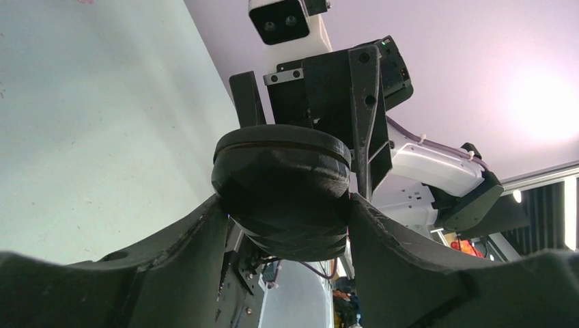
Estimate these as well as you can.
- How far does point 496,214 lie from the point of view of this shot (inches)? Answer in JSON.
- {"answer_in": 37.0}
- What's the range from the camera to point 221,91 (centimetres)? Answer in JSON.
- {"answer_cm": 67.2}
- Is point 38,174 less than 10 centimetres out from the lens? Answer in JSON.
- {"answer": false}
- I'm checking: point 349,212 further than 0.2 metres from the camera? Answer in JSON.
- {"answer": false}
